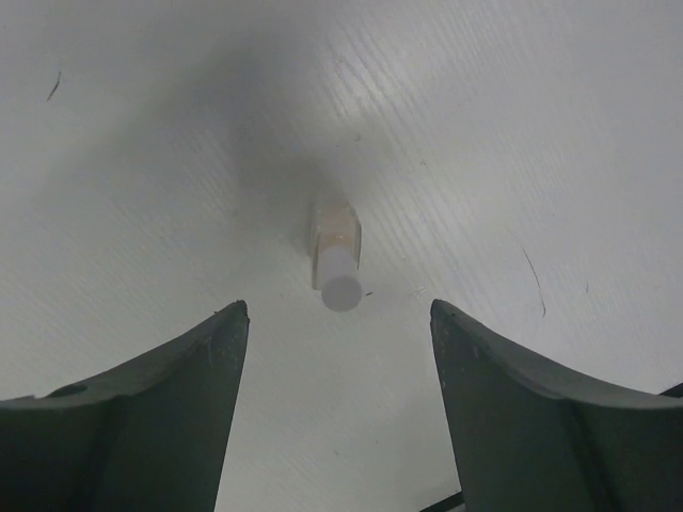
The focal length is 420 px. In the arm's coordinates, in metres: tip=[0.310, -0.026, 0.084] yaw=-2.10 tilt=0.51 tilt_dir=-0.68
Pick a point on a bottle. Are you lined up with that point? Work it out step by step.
Bottle: at (335, 229)
Going straight down, the gripper lands at: (337, 300)
Offset right in the image ≈ 0.002 m
Offset up in the image ≈ 0.015 m
Image right, in the arm's axes = (cos(yaw), sin(yaw)) = (cos(-2.10), sin(-2.10)) = (-0.505, -0.863)
Image up, in the arm's axes = (-sin(yaw), cos(yaw)) = (0.863, -0.505)
Move = offset right * image right + offset up * image up = 0.002 * (-0.505, -0.863) + 0.015 * (0.863, -0.505) = (0.012, -0.009) m
Goal = tip + move = (0.310, -0.026) + (0.012, -0.009) = (0.322, -0.035) m
Distance to move = sqrt(0.012^2 + (-0.009)^2) = 0.015 m
Lined up (within 0.02 m)? 0.015 < 0.02, so yes
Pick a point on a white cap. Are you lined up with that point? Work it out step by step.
White cap: at (337, 267)
Going straight down, the gripper lands at: (337, 300)
Offset right in the image ≈ 0.000 m
Offset up in the image ≈ 0.009 m
Image right, in the arm's axes = (cos(yaw), sin(yaw)) = (cos(-2.10), sin(-2.10)) = (-0.505, -0.863)
Image up, in the arm's axes = (-sin(yaw), cos(yaw)) = (0.863, -0.505)
Move = offset right * image right + offset up * image up = 0.000 * (-0.505, -0.863) + 0.009 * (0.863, -0.505) = (0.008, -0.005) m
Goal = tip + move = (0.310, -0.026) + (0.008, -0.005) = (0.318, -0.031) m
Distance to move = sqrt(0.008^2 + (-0.005)^2) = 0.009 m
Lined up (within 0.02 m)? 0.009 < 0.02, so yes
